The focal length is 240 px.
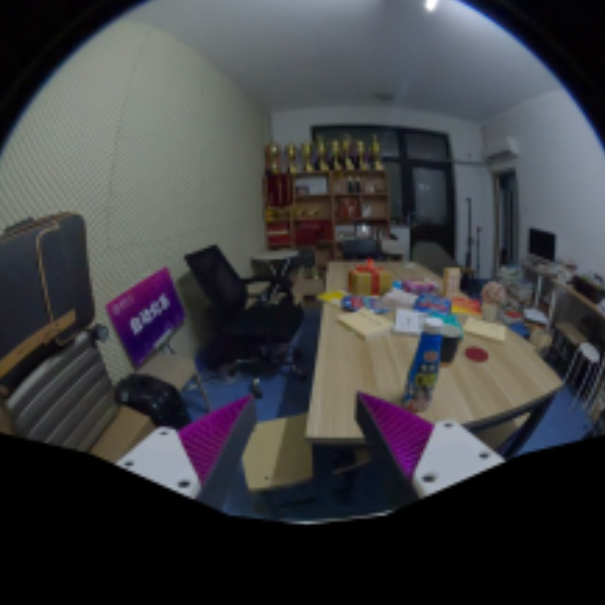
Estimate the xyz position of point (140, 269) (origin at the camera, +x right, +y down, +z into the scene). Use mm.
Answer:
(-996, -205, 1246)

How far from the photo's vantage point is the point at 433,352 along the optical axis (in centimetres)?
42.4

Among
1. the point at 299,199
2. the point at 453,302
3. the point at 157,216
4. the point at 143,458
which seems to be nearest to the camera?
the point at 143,458

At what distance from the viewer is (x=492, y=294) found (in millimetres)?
792

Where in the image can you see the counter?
[497,377]

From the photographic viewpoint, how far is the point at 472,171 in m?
2.921

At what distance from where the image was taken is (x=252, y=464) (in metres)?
0.690

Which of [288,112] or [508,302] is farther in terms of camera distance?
[288,112]

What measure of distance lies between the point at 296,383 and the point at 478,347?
137.1 cm

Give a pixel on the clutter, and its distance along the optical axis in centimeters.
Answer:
[408, 299], 107.9 centimeters

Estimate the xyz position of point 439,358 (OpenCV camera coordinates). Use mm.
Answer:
(274, 112, 426)

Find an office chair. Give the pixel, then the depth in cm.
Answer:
[241,294], 187.3 cm

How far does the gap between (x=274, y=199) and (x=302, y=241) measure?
75.9 cm

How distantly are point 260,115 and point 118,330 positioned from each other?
345.5cm

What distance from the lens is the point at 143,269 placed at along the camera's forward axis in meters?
1.268

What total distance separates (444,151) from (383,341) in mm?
4001

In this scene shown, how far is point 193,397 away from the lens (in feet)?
5.160

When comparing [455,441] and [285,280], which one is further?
[285,280]

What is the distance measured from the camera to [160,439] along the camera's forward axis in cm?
8.2

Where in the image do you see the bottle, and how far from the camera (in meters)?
(425, 363), 0.434 meters

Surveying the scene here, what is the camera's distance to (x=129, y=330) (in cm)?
111.0
